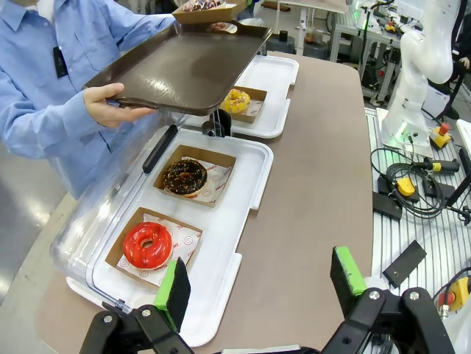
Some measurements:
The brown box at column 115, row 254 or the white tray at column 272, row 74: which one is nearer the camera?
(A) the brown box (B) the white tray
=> (A) the brown box
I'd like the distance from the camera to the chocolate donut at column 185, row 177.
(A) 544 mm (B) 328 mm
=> (A) 544 mm
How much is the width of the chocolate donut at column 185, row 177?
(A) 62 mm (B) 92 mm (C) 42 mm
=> (B) 92 mm
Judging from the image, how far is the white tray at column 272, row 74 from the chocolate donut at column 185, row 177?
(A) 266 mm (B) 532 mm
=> (B) 532 mm
